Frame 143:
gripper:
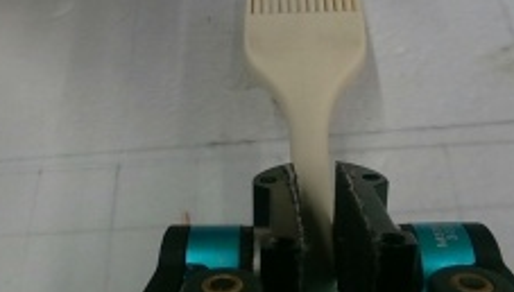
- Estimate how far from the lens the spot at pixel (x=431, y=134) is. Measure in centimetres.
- The camera is 14.4 cm from the spot at pixel (x=431, y=134).
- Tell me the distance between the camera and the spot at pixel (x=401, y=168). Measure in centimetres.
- 13.9 cm.
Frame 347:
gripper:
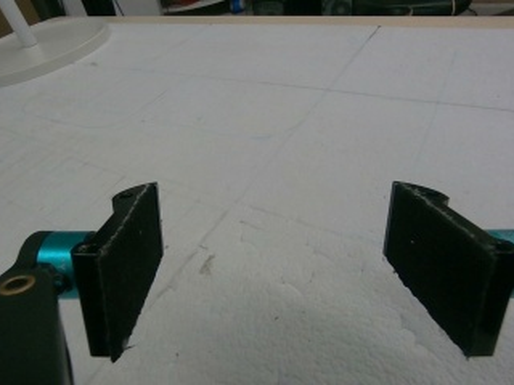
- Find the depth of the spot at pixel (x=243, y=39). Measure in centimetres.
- 36.6 cm or so.
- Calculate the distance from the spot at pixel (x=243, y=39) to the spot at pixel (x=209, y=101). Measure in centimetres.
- It's about 13.3 cm.
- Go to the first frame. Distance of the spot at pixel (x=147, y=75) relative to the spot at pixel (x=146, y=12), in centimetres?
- approx 2.9 cm
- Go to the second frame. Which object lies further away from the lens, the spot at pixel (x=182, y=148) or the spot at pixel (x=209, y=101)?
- The spot at pixel (x=209, y=101) is further away.
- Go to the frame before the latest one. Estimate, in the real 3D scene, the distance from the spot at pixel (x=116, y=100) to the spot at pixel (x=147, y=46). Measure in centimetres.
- My estimate is 2.4 cm.
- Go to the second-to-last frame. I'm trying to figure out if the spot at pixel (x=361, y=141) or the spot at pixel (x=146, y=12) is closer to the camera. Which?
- It looks like the spot at pixel (x=361, y=141) is nearer.
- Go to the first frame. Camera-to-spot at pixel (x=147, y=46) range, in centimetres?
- Somewhere near 17.1 cm.
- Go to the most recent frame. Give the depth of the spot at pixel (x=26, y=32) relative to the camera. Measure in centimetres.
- Maybe 43.5 cm.
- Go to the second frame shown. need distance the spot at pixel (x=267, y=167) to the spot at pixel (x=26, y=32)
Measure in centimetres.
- Somewhere around 43.2 cm.
